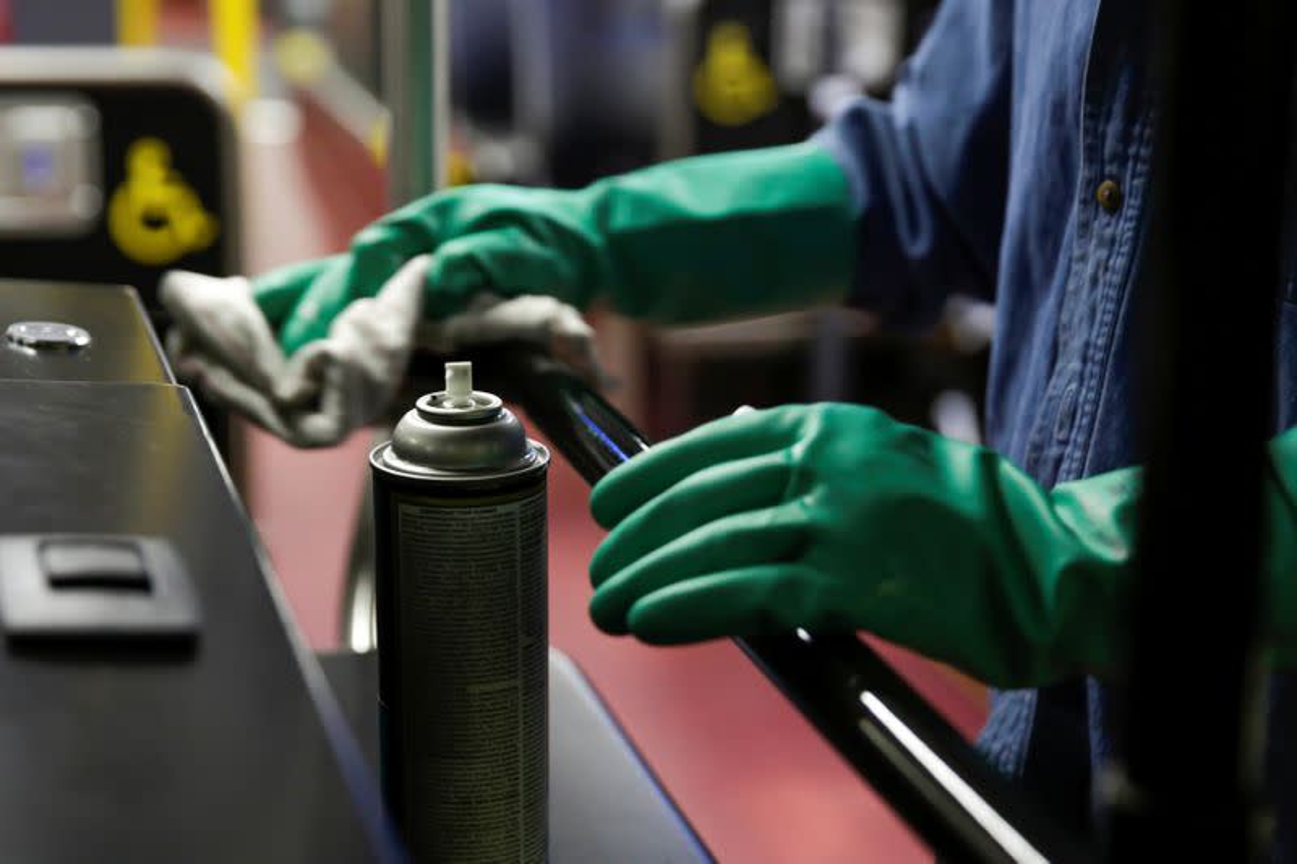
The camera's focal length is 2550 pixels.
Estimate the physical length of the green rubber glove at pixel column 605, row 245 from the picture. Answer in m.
0.32 metres end to end.
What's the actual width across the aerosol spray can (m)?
0.06 metres, roughly.
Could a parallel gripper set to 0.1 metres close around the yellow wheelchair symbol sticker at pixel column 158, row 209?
yes
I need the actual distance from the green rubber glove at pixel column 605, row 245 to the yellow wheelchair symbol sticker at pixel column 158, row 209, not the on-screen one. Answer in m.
Around 0.64 metres, point to point.
